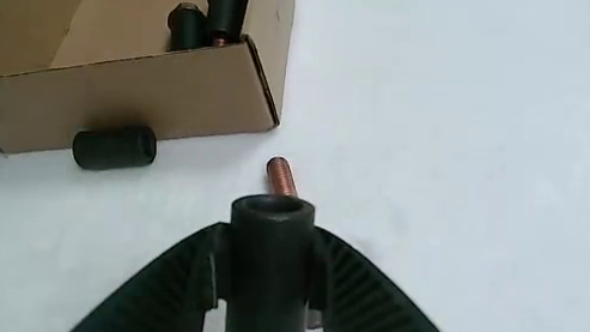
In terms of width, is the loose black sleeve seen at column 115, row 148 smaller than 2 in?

yes

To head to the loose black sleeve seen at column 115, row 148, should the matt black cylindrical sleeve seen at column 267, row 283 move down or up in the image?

up

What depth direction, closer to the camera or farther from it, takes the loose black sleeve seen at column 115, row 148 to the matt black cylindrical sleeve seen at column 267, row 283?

closer

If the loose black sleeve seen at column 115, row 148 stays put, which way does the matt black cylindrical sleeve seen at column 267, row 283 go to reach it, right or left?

left

